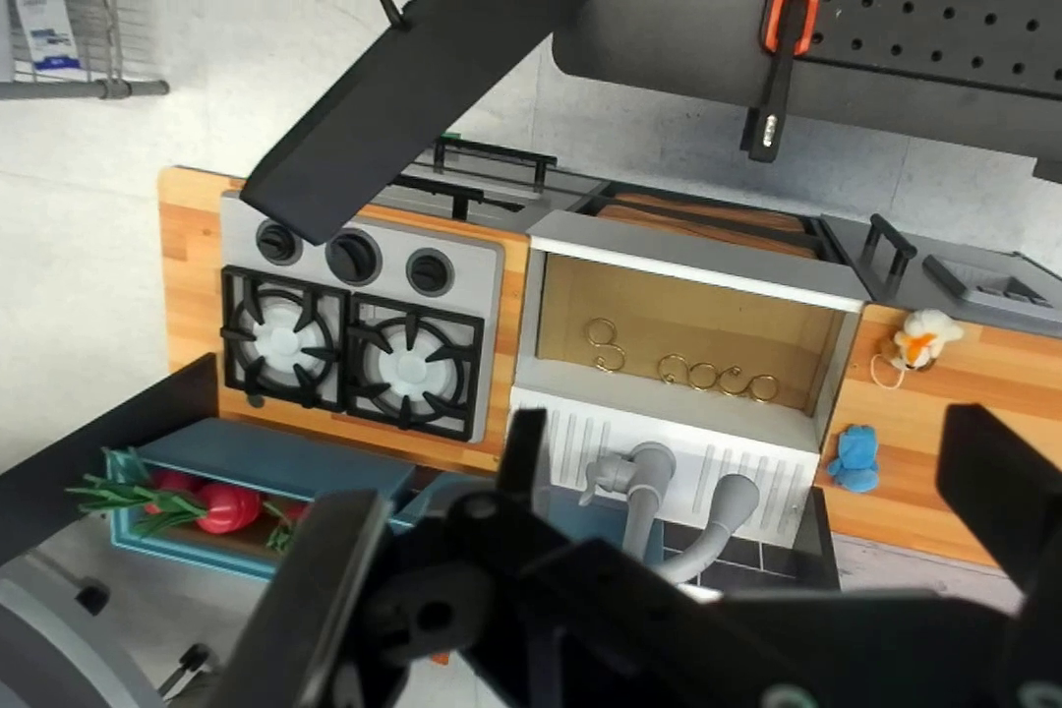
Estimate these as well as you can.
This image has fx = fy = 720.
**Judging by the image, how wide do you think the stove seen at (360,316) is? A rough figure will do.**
29 cm

